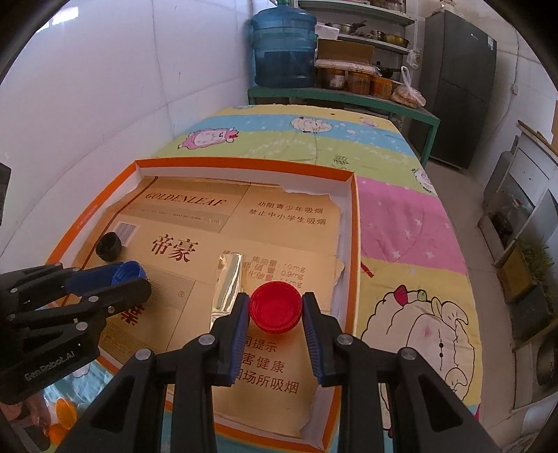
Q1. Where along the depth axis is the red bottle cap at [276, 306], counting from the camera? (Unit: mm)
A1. about 119 mm

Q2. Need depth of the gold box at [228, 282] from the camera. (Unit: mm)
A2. about 150 mm

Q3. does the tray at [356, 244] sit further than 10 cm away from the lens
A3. yes

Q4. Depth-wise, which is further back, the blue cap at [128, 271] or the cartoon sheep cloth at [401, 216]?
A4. the cartoon sheep cloth

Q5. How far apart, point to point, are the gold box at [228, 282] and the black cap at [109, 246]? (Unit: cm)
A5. about 13.9 cm

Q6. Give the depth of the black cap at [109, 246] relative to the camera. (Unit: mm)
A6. about 169 mm

